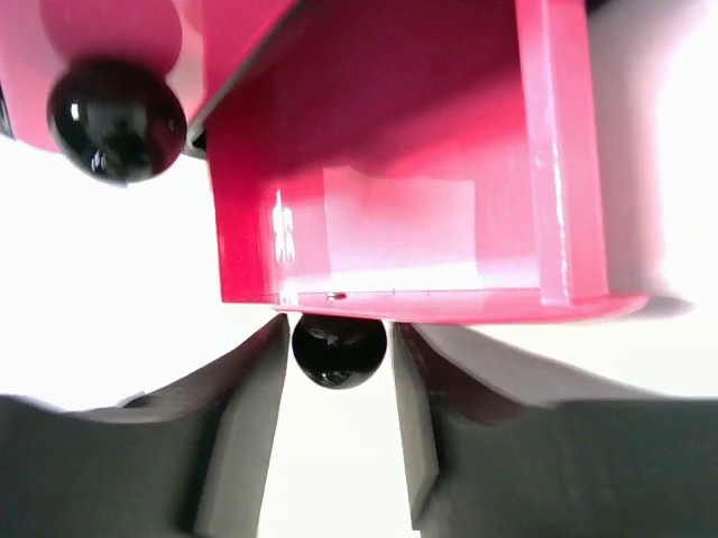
farther one between the surface at x=558, y=506 and the surface at x=505, y=29	the surface at x=505, y=29
the surface at x=473, y=361 depth estimate	14.1 centimeters
the surface at x=241, y=266 depth value	20.7 centimeters
distance from camera to the surface at x=408, y=387	9.6 centimeters
